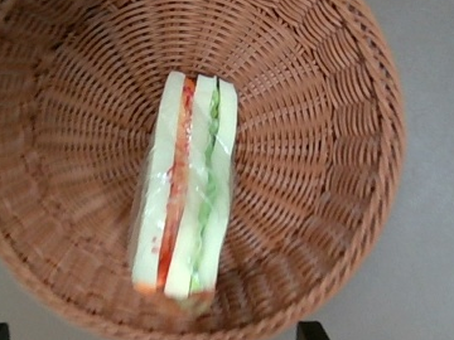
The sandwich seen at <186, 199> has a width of 5.1 cm.
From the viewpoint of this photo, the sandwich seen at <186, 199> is 27.5 cm away.
